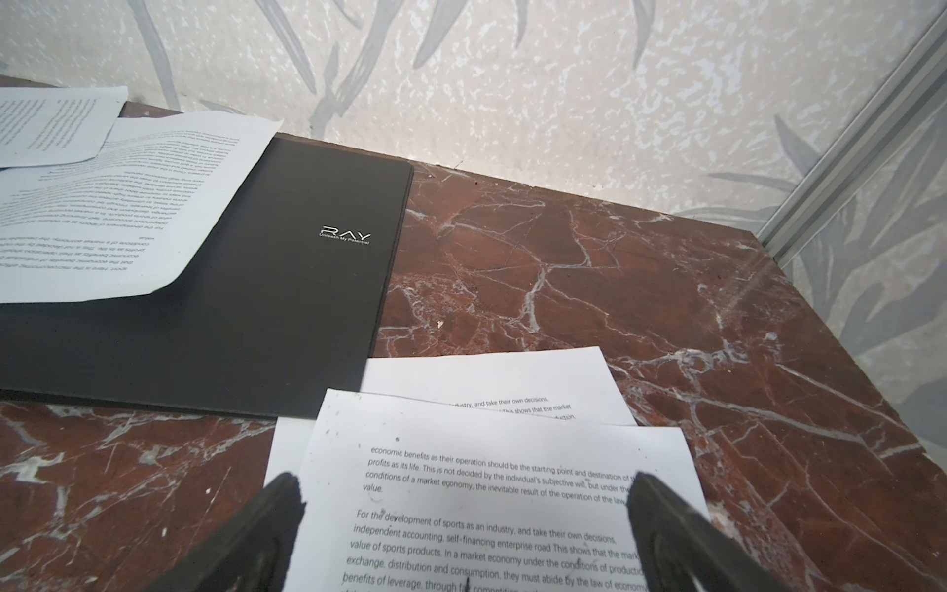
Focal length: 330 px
### How far ahead of the fingertips, along the gripper's axis, is the black cover @ (258, 331)? (Unit: meters)
0.121 meters

### How far do I need to slide sideways to line up with the black cover @ (258, 331)? (Unit: meters)
0.127 meters to the left

